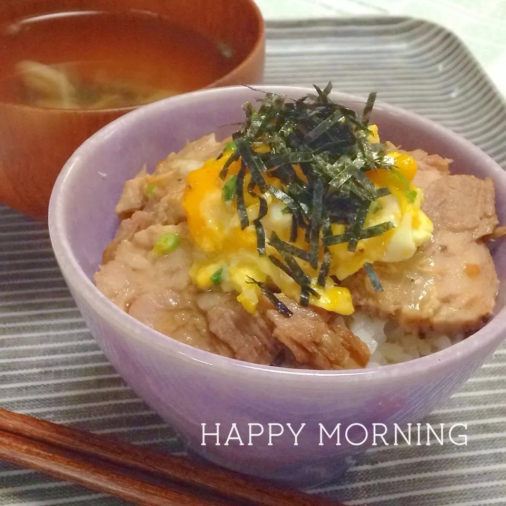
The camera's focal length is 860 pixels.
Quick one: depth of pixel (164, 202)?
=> approximately 247 mm
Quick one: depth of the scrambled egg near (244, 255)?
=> approximately 227 mm
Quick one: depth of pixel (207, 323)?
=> approximately 227 mm
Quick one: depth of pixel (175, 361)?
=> approximately 200 mm
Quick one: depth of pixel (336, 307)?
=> approximately 223 mm
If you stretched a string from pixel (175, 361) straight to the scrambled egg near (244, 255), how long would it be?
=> approximately 39 mm
